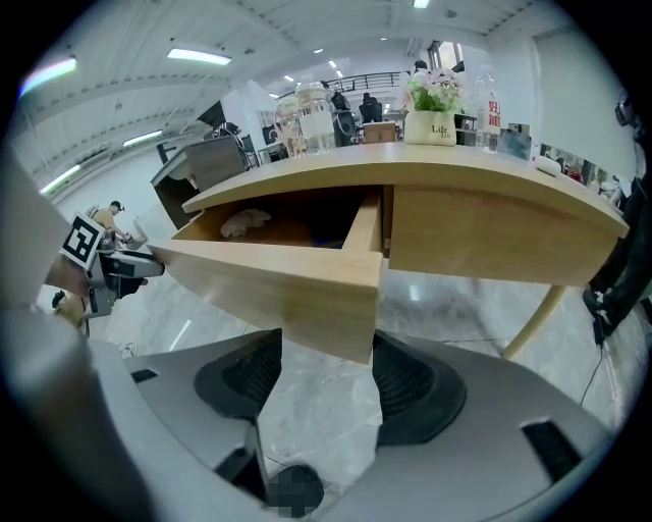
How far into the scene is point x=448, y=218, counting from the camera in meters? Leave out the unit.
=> 0.109
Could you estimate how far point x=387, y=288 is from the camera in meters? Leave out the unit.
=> 0.533
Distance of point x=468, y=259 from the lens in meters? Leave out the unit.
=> 0.135
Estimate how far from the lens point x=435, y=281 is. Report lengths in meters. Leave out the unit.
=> 0.503
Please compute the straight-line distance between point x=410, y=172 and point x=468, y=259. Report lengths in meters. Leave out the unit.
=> 0.125
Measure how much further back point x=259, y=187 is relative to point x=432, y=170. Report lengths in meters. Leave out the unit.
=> 0.057
